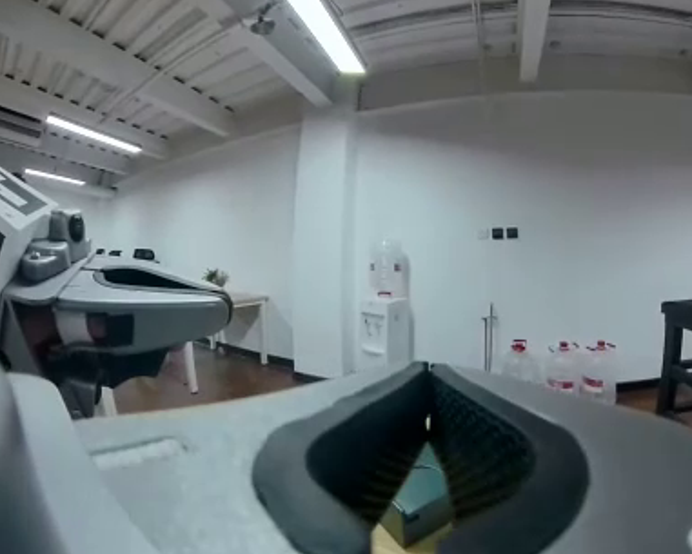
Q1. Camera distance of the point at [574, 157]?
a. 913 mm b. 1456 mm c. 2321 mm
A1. b

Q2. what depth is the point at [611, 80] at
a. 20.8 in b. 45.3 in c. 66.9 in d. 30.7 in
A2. b

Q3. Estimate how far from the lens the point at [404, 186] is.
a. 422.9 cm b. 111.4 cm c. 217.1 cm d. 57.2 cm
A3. c

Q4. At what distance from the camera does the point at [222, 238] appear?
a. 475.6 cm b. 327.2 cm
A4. b

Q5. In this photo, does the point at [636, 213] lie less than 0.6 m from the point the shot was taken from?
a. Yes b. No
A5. b

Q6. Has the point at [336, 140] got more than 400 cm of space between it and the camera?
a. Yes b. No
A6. b

